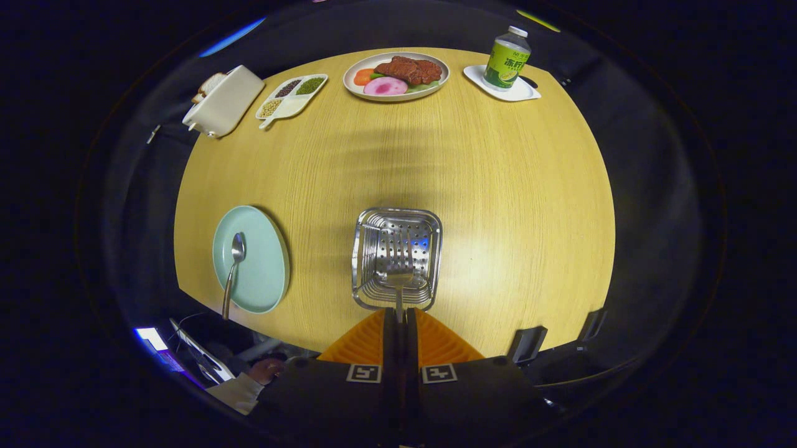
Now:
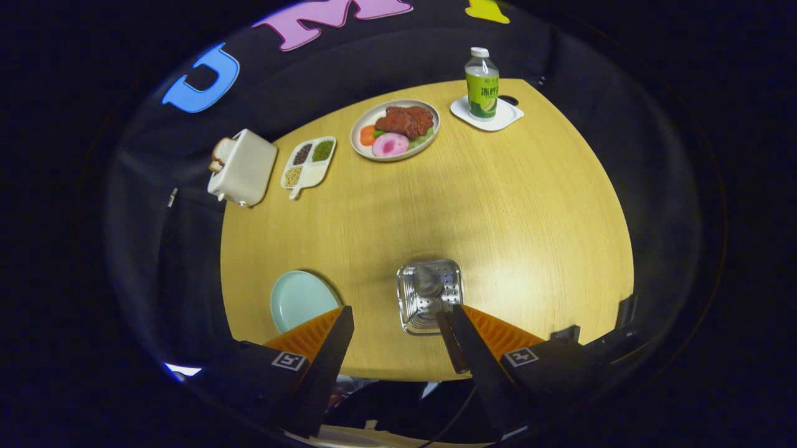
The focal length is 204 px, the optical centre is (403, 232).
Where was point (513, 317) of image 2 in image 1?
[481, 301]
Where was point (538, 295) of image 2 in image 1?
[514, 280]
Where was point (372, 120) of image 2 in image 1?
[374, 64]
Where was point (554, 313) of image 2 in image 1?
[525, 308]
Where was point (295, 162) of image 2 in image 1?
[278, 95]
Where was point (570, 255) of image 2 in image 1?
[555, 245]
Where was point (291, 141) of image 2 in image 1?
[281, 78]
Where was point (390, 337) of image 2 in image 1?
[334, 302]
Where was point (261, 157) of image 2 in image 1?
[246, 90]
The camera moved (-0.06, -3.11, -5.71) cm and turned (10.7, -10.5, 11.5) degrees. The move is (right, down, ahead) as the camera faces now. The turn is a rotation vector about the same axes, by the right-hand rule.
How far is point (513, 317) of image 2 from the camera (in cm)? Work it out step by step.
Same point in image 1: (481, 301)
Lens distortion: too large to triangulate
Depth ≈ 26.2 cm
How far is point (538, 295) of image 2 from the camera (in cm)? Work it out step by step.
Same point in image 1: (514, 280)
Lens distortion: too large to triangulate
Depth ≈ 25.8 cm
